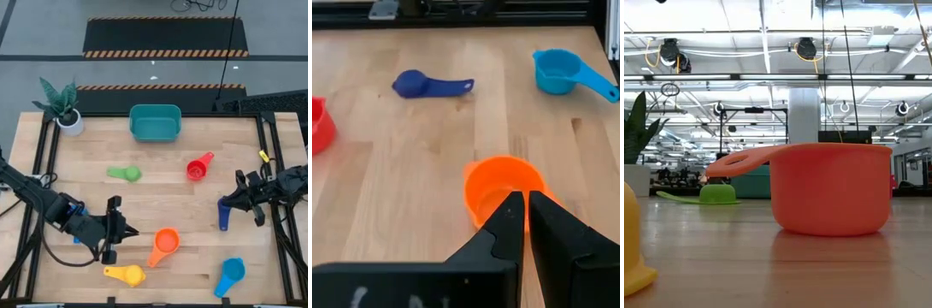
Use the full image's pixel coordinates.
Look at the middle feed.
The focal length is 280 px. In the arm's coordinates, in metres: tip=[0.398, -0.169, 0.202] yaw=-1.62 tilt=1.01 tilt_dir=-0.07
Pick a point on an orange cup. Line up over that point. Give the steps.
Orange cup: pixel (500, 186)
Spot straight below the gripper: (504, 302)
Error right in the image ≈ -0.005 m
Error up in the image ≈ 0.119 m
Image right, in the arm's axes = (cos(yaw), sin(yaw)) = (cos(-1.62), sin(-1.62)) = (-0.049, -0.999)
Image up, in the arm's axes = (-sin(yaw), cos(yaw)) = (0.999, -0.049)
Move = error right × image right + error up × image up = -0.005 × (-0.049, -0.999) + 0.119 × (0.999, -0.049) = (0.119, -0.001) m
Target = tip + move = (0.398, -0.169) + (0.119, -0.001) = (0.517, -0.170) m
Length of the move = √(0.119² + (-0.001)²) = 0.119 m
Lined up before moving (within 0.02 m)? 0.119 ≥ 0.02, so no
